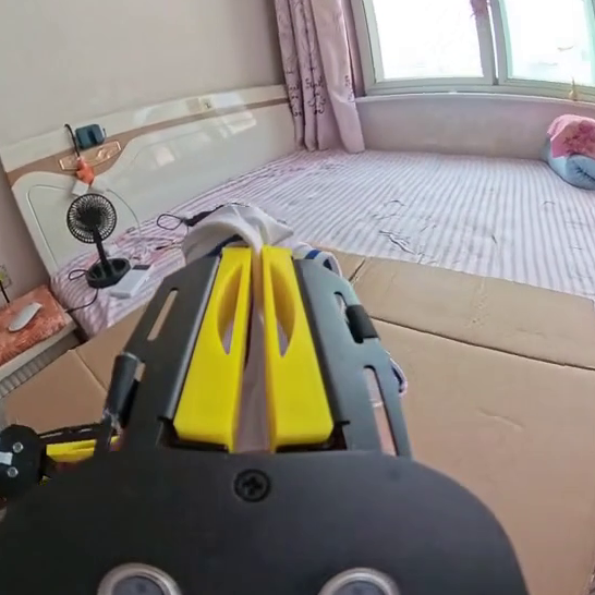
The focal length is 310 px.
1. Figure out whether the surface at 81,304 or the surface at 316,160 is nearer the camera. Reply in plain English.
Depth-wise, of the surface at 316,160 and the surface at 81,304, the nearer is the surface at 81,304.
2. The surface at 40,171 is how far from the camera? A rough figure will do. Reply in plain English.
The surface at 40,171 sits 3 feet from the camera.
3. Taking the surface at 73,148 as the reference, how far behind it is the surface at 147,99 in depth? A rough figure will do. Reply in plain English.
Relative to the surface at 73,148, the surface at 147,99 is further back by 1 foot.
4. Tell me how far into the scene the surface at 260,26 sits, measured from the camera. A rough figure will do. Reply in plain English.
The camera is separated from the surface at 260,26 by 5 feet.
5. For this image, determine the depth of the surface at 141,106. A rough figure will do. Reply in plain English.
The surface at 141,106 is at a depth of 4 feet.
